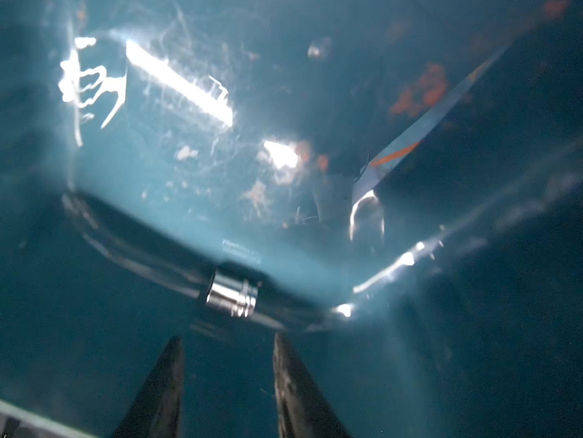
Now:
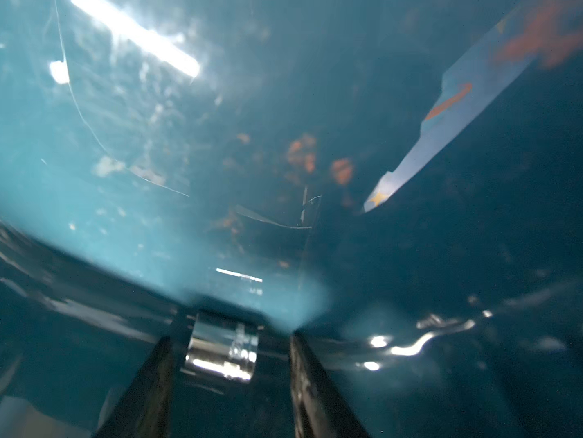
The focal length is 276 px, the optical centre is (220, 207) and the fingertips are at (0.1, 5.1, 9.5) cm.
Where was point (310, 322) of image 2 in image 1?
[294, 283]
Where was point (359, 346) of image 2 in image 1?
[327, 312]
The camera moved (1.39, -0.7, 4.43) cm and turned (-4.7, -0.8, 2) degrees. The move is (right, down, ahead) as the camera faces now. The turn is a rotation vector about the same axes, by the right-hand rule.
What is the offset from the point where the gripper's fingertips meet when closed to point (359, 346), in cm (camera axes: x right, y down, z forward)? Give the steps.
Match in image 1: (327, 312)
Lens distortion: small
Without the rotation = (327, 312) rotated by (4.7, 0.8, -2) degrees = (332, 284)
Disparity in y = 284 - 346 = -62 px
Pixels from centre = 284 - 207 = 77 px
Depth = (focal length · move down - pixels from centre · move ahead) / disparity = (276 · (-0.7) - 77 · 4.43) / (-62) = (-193.2 - 341.11) / (-62) = -534.31 / (-62) = 8.6 cm
Right of the camera ≈ 4.3 cm
Down from the camera ≈ 4.0 cm
Offset = (right, down, depth) - fingertips = (4.3, 4.0, 8.6) - (0.1, 5.1, 9.5) = (4.2, -1.1, -0.9) cm
Would closing now pinch that exact spot? maybe
